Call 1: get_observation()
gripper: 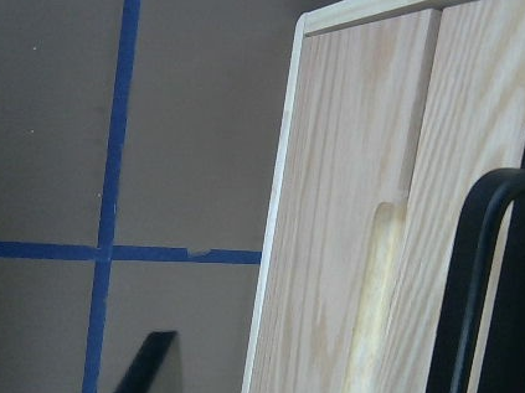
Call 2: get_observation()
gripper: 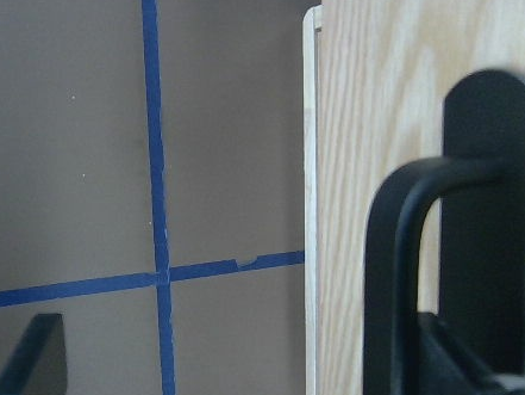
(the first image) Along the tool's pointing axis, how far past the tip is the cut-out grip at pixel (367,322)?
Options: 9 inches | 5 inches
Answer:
5 inches
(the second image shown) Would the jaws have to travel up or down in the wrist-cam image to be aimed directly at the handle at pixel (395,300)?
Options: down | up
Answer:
up
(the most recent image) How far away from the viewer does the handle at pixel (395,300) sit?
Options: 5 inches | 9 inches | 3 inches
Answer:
5 inches
